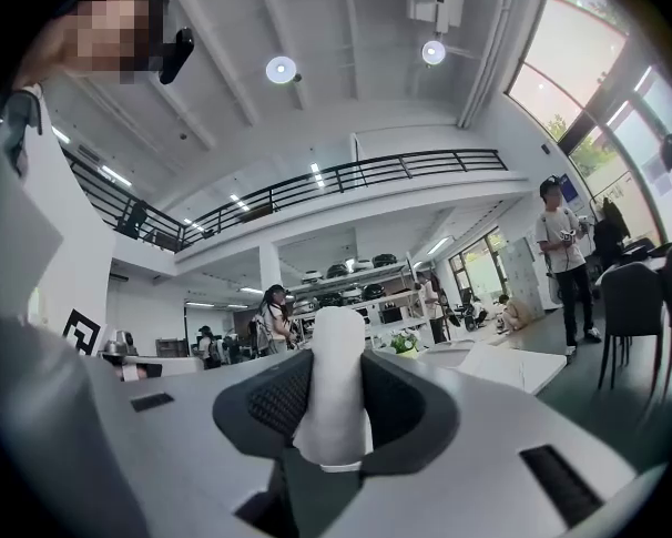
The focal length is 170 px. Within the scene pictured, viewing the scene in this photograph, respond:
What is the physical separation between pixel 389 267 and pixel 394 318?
1094mm

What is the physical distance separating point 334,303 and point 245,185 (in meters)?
6.039

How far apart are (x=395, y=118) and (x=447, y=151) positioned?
1.649 metres

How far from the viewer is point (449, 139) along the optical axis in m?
2.924

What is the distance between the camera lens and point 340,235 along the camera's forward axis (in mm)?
3461

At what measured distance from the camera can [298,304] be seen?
93.93 inches

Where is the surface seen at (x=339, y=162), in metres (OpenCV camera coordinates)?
(0.122, -3.827, 5.410)

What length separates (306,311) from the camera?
2.347m

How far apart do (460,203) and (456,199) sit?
0.698 ft

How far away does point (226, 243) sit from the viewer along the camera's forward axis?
2742mm

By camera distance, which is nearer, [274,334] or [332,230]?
[274,334]

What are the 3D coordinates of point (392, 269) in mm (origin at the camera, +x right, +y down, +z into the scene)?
(823, 0, 2381)

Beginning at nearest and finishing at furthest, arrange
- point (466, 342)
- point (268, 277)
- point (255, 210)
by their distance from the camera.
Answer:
point (466, 342)
point (268, 277)
point (255, 210)

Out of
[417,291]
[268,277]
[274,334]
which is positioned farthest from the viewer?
[268,277]

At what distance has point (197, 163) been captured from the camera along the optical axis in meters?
3.889

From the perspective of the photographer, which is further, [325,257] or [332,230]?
[325,257]

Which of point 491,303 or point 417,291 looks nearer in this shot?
point 417,291

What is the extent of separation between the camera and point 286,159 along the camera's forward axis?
16.490 ft

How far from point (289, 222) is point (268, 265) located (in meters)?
0.766

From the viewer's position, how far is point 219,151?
3.825 m

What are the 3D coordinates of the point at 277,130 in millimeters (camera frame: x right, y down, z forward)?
(-1590, -3727, 3620)

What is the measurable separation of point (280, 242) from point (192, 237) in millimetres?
2833

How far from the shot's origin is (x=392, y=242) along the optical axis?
4151 millimetres
